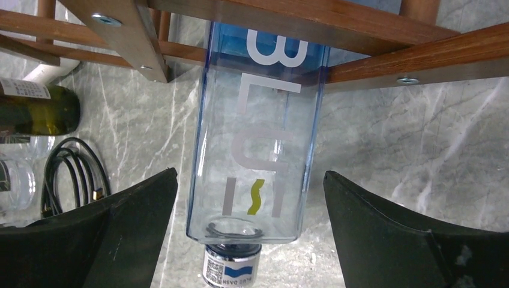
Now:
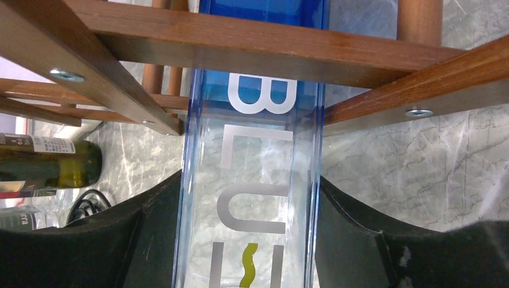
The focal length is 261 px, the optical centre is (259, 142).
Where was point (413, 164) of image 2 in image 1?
[397, 115]
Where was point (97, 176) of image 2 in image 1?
[76, 124]
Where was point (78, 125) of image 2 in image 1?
[57, 63]
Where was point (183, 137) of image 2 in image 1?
[173, 84]
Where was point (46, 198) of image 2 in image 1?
[16, 146]
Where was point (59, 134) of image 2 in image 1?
[26, 77]
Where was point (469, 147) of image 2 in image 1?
[445, 101]
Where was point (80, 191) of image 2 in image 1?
[57, 138]
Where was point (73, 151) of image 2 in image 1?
[48, 96]
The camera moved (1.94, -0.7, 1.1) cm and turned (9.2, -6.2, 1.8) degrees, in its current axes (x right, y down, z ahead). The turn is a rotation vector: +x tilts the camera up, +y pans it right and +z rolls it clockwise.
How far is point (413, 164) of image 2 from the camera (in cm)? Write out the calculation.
In image 1: (397, 115)
Lens distortion: small
With the camera's turn undone = (397, 115) rotated by (-9.2, 6.2, -1.8) degrees = (434, 152)
Shift in x = 434 - 413 = 21 px
Pixels from centre = 434 - 259 = 175 px
Depth = (focal length * move right - pixels from centre * move ahead) / shift = (261 * 1.94 - 175 * 1.1) / 21 = (506.34 - 192.5) / 21 = 313.84 / 21 = 14.9 cm
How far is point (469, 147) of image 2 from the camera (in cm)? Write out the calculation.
In image 1: (445, 101)
Lens distortion: small
With the camera's turn undone = (445, 101) rotated by (-9.2, 6.2, -1.8) degrees = (487, 135)
Shift in x = 487 - 469 = 18 px
Pixels from centre = 487 - 259 = 228 px
Depth = (focal length * move right - pixels from centre * move ahead) / shift = (261 * 1.94 - 228 * 1.1) / 18 = (506.34 - 250.8) / 18 = 255.54 / 18 = 14.2 cm
